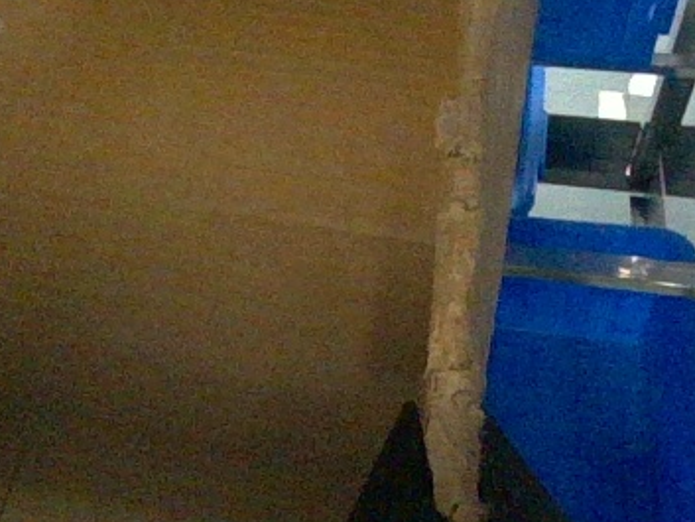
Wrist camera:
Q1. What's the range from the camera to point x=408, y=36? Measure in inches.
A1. Around 12.8 in.

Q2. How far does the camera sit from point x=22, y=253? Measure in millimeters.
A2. Around 310 mm.

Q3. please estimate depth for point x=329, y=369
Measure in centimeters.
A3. Around 27.6 cm.

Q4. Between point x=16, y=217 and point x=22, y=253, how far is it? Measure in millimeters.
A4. Around 17 mm.

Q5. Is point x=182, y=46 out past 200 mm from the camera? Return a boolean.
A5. True

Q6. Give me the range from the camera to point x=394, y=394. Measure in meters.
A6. Around 0.268 m.

